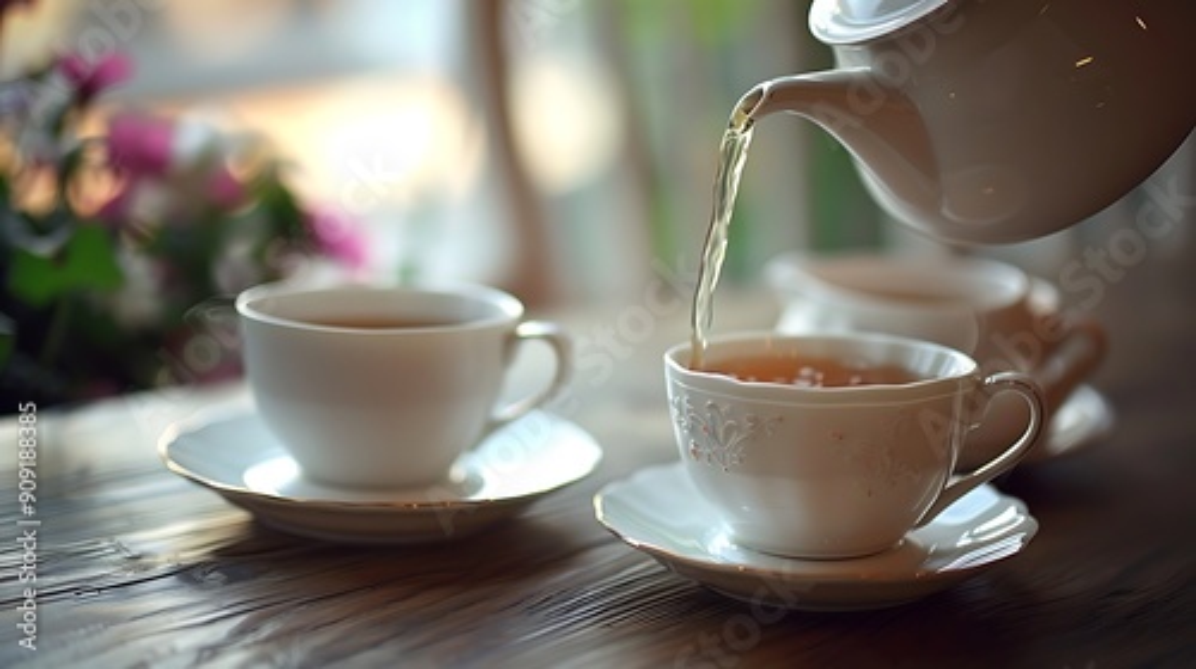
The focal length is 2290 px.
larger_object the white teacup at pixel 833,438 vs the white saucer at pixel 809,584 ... white saucer
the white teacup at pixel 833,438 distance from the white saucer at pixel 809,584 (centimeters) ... 4.7
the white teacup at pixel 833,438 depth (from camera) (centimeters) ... 72.4
